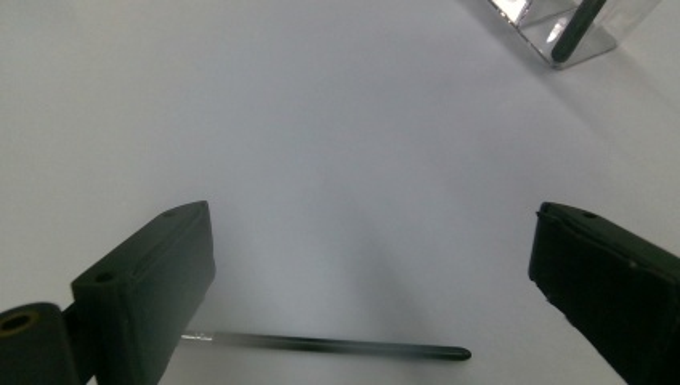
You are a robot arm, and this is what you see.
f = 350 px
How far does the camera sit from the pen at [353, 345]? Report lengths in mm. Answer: 158 millimetres.
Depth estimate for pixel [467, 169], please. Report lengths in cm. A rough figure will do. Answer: 20 centimetres.
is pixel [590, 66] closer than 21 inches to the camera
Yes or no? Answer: Yes.
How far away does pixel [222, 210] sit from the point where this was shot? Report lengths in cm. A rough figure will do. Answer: 19 centimetres.
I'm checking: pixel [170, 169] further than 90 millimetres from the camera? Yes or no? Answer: Yes.
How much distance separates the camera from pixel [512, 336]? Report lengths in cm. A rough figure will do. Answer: 16 centimetres.
